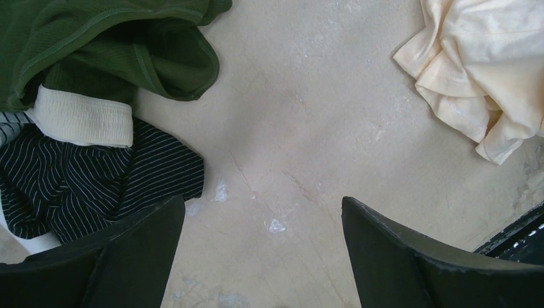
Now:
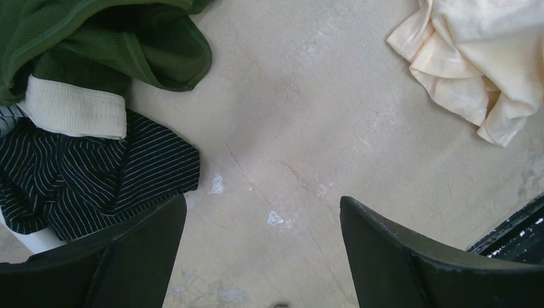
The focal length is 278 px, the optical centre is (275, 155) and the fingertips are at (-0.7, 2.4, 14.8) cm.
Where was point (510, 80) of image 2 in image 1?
[512, 103]
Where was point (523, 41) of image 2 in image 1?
[531, 67]
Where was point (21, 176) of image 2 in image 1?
[25, 181]
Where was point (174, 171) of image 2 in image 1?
[178, 178]
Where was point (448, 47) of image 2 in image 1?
[455, 67]
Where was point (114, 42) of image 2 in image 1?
[125, 54]
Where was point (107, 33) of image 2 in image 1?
[118, 45]
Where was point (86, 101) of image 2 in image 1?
[95, 111]
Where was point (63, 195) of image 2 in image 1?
[66, 200]
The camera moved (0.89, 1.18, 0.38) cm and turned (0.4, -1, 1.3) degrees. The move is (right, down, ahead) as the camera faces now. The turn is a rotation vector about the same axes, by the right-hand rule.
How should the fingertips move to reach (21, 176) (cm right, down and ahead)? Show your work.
In image 1: (25, 181)
Lens distortion: small
With the camera's turn undone = (25, 181) rotated by (-0.4, 1, -1.3) degrees = (34, 188)
Shift in x = 34 - 21 = 13 px
Pixels from centre = 34 - 275 = -241 px
Depth = (focal length · move right - pixels from centre · move ahead) / shift = (278 · 0.89 - (-241) · 0.38) / 13 = (247.42 - (-91.58)) / 13 = 339 / 13 = 26.1 cm
Right of the camera ≈ -24.2 cm
Down from the camera ≈ 2.1 cm
From the fingertips = (right, down, depth) - fingertips = (-24.2, 2.1, 26.1) - (-0.7, 2.4, 14.8) = (-23.5, -0.3, 11.3) cm
Is that point where the fingertips would close? no
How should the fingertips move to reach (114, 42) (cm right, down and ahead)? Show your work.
In image 1: (125, 54)
Lens distortion: small
With the camera's turn undone = (125, 54) rotated by (-0.4, 1, -1.3) degrees = (129, 60)
Shift in y = 60 - 42 = 18 px
Pixels from centre = 60 - 155 = -95 px
Depth = (focal length · move down - pixels from centre · move ahead) / shift = (278 · 1.18 - (-95) · 0.38) / 18 = (328.04 - (-36.1)) / 18 = 364.14 / 18 = 20.2 cm
Right of the camera ≈ -11.9 cm
Down from the camera ≈ -8.3 cm
From the fingertips = (right, down, depth) - fingertips = (-11.9, -8.3, 20.2) - (-0.7, 2.4, 14.8) = (-11.2, -10.7, 5.4) cm
Is that point where the fingertips would close? no
